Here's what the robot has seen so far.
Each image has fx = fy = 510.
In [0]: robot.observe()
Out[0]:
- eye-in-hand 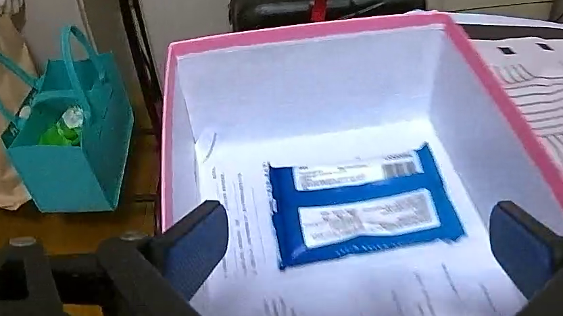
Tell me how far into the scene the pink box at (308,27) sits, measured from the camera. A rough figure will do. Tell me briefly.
Around 351 millimetres.
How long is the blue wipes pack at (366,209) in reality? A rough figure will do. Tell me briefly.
Probably 123 millimetres.
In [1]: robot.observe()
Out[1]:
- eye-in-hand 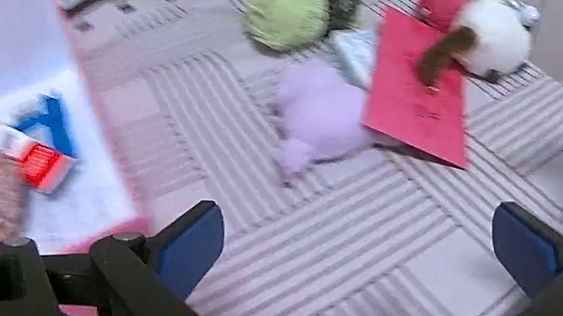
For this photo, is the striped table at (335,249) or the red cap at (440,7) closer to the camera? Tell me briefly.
The striped table, I think.
